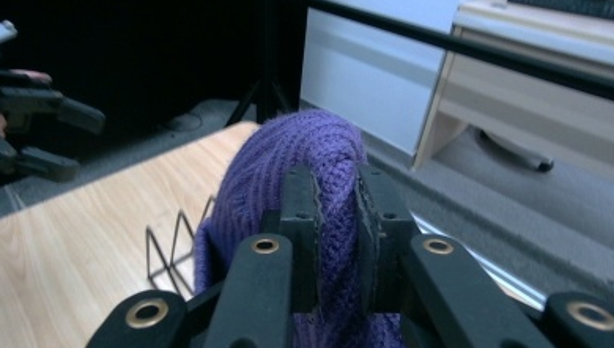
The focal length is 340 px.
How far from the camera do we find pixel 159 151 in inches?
64.10

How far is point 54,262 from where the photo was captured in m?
0.462

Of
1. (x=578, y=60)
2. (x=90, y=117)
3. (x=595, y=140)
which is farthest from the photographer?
(x=595, y=140)

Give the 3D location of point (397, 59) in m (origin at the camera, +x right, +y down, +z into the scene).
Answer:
(0.383, -0.489, 1.448)

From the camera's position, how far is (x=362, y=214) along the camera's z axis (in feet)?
0.294

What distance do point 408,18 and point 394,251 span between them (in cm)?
145.6

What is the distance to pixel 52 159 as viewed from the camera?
10.88 inches

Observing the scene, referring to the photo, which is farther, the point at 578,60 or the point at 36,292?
the point at 578,60

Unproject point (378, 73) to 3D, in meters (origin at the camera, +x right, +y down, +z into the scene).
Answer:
(0.323, -0.457, 1.547)

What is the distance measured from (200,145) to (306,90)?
52.19 inches

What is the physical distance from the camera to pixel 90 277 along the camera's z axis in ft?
1.465

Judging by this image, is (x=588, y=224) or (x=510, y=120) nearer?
(x=510, y=120)

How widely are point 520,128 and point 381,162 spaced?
23.29 inches

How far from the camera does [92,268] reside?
458 mm

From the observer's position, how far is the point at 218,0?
5.167 feet

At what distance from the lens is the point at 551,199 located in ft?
4.995

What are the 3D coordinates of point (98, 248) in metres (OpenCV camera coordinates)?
(-0.299, 0.106, 0.485)

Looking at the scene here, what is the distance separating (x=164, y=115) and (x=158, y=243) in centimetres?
135.1

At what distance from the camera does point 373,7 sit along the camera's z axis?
4.648ft

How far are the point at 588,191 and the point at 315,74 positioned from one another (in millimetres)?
1409

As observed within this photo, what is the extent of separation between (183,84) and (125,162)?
1.537 feet

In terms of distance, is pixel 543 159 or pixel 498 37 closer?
pixel 498 37

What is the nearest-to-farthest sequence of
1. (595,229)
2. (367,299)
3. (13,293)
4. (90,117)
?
(367,299)
(90,117)
(13,293)
(595,229)
